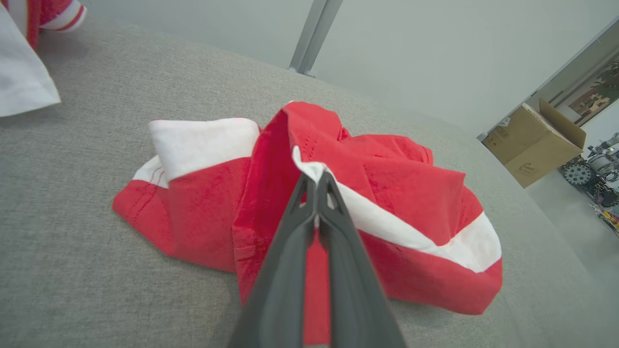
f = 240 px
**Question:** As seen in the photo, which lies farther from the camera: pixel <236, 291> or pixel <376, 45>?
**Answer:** pixel <376, 45>

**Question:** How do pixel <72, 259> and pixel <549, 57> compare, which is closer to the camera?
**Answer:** pixel <72, 259>

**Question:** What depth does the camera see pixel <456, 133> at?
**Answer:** 0.483 meters

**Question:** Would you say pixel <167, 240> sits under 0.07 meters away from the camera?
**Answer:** no

